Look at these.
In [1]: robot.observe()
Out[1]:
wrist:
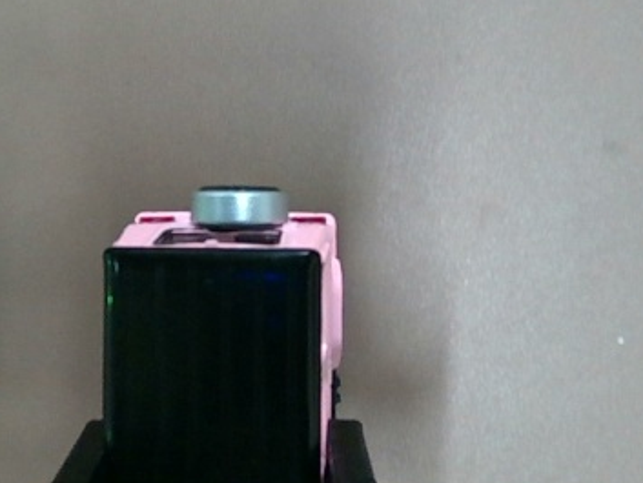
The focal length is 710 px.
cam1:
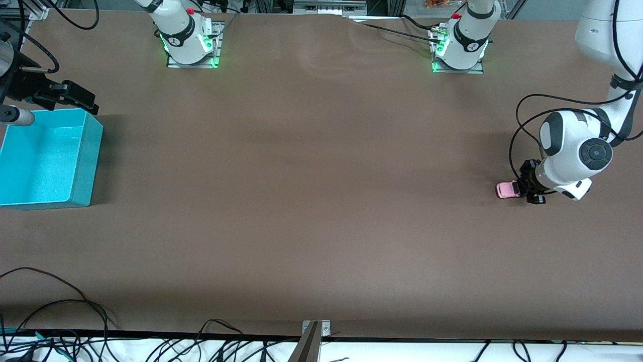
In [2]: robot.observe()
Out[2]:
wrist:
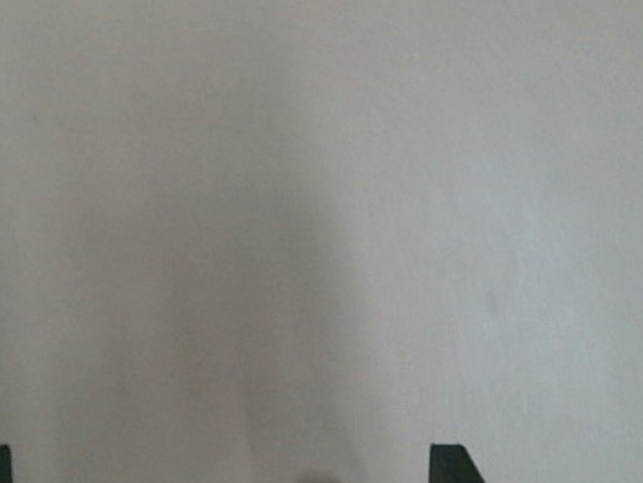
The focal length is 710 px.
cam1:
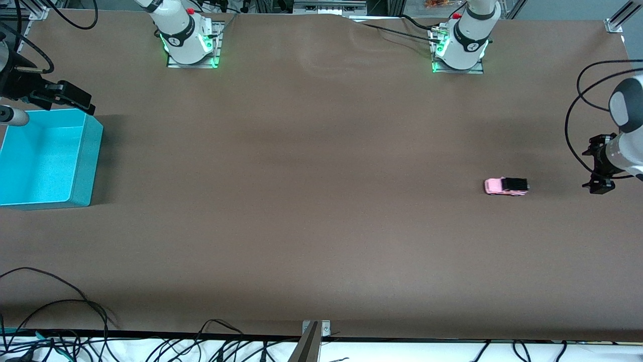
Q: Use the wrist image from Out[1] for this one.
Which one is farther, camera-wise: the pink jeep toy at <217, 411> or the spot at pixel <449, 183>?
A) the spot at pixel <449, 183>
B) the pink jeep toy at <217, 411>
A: A
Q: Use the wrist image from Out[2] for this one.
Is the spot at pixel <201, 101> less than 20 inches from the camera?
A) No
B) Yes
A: B
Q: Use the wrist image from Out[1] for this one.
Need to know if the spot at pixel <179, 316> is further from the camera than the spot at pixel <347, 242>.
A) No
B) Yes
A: A
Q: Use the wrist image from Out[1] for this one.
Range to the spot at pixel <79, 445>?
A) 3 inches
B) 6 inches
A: B
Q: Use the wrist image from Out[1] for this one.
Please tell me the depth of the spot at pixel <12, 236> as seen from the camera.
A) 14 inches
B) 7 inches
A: B
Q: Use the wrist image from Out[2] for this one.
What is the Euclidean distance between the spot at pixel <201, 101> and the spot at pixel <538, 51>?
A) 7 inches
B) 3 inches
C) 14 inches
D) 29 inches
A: A
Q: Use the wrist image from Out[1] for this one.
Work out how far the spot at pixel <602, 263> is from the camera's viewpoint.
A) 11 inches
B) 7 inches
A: B
